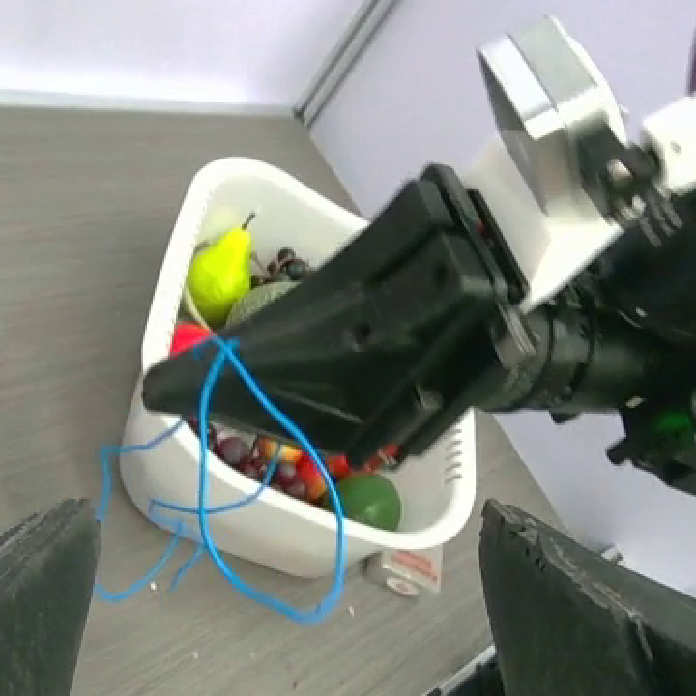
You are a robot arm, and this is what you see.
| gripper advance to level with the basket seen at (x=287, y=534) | 21 centimeters |
